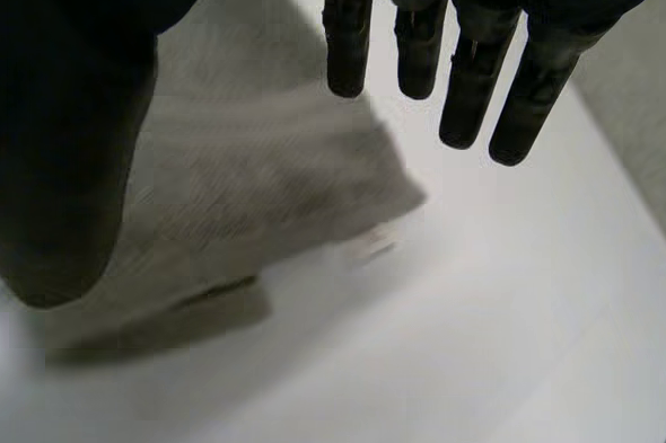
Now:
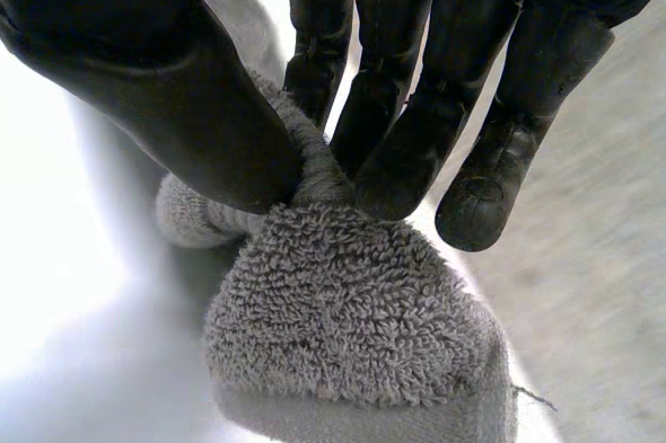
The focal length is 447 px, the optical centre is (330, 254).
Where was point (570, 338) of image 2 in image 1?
[637, 57]
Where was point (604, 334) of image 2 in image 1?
out of view
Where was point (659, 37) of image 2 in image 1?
out of view
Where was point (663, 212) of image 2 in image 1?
out of view
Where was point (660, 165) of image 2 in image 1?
out of view
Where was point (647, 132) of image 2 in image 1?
out of view
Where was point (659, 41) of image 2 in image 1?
out of view
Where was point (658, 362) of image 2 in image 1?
out of view
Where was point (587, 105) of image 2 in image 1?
out of view
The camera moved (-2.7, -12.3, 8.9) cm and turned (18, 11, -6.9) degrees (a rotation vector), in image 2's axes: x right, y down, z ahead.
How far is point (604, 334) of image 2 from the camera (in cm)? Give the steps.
Match in image 1: out of view, so can't triangulate
Estimated depth ≈ 54.6 cm
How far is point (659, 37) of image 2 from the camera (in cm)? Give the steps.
Match in image 1: out of view, so can't triangulate
Estimated depth ≈ 51.2 cm
